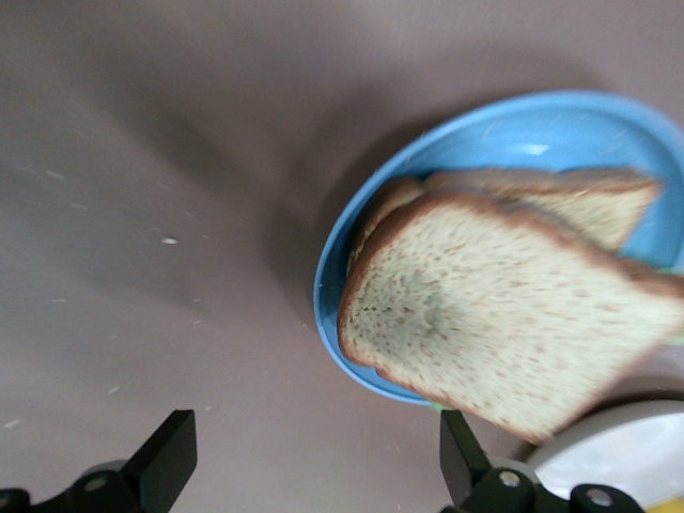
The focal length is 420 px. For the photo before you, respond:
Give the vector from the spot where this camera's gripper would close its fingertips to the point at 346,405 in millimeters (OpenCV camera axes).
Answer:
(11, 44, 140)

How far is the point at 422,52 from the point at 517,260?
92mm

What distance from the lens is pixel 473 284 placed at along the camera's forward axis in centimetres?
17.8

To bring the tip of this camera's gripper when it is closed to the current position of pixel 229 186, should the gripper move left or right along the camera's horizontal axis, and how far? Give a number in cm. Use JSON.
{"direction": "left", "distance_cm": 4.3}

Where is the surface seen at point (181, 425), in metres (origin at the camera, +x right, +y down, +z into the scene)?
(-0.054, 0.055, 0.136)

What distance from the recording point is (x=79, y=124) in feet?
0.542

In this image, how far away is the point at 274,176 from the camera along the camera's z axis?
0.620 feet

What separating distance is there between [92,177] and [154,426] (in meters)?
0.194

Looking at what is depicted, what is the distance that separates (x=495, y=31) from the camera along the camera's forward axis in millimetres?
162

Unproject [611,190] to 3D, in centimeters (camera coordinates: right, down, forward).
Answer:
(11.8, -3.1, 18.1)

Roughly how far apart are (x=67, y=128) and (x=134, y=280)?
0.263 feet

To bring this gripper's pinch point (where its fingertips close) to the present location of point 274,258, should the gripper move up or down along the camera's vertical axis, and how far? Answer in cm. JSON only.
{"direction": "up", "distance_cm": 6.4}

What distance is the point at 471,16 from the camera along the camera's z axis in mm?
158

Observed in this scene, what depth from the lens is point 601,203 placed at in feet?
0.603

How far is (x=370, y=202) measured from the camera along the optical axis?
187 millimetres

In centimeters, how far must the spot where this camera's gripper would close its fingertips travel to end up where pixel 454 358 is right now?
7.5

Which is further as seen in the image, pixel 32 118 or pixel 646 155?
pixel 646 155

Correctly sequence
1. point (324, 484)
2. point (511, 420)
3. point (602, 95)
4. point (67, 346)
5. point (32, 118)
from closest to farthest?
point (32, 118) < point (602, 95) < point (511, 420) < point (67, 346) < point (324, 484)

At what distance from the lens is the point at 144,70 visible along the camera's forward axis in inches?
6.15

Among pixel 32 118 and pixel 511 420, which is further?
pixel 511 420

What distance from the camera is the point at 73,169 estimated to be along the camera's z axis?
17.6 centimetres

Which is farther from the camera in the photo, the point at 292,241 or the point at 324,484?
the point at 324,484

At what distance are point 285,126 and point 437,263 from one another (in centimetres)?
8.7

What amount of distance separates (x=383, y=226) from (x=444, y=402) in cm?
10.5

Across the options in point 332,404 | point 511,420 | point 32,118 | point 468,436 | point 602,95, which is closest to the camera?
point 468,436

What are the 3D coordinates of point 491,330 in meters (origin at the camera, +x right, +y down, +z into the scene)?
(0.067, 0.032, 0.189)

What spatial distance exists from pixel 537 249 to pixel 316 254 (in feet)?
0.348
